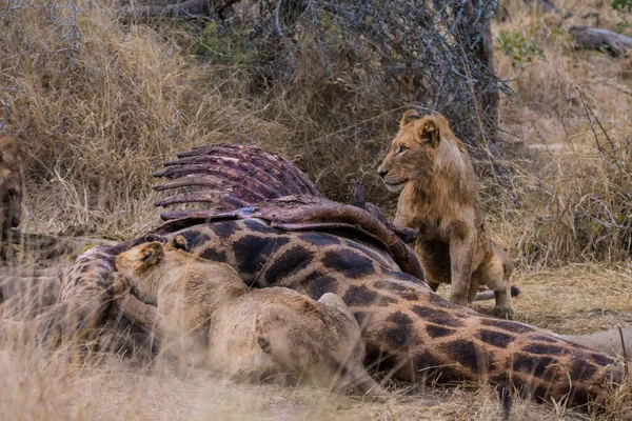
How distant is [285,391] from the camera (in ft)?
24.9

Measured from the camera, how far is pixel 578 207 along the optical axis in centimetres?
1521

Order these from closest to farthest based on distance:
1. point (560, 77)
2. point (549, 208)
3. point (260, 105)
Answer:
point (549, 208)
point (260, 105)
point (560, 77)

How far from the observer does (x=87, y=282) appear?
873 centimetres

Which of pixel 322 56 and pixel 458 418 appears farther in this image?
pixel 322 56

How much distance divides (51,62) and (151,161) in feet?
3.83

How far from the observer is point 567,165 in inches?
630

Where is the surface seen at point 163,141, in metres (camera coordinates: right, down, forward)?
(-1.22, -0.55, 16.19)

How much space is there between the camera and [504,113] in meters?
22.8

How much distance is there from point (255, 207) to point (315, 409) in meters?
2.58

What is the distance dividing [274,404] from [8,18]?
32.2 ft

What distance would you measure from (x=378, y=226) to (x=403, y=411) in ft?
7.56

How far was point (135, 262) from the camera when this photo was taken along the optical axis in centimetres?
870

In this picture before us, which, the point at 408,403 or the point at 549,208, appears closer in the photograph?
the point at 408,403

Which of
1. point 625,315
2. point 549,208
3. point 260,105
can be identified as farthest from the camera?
point 260,105

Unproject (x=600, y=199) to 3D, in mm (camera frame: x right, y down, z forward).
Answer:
(2141, -83, 15148)

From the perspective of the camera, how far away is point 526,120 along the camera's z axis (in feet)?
73.8

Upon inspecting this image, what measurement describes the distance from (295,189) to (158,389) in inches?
139

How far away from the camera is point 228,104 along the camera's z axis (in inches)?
696

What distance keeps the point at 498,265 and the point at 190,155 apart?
256 centimetres

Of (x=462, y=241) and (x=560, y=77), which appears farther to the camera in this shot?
(x=560, y=77)

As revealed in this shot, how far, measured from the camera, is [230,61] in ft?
60.9

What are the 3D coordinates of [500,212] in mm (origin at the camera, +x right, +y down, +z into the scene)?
(1504, 13, 16406)
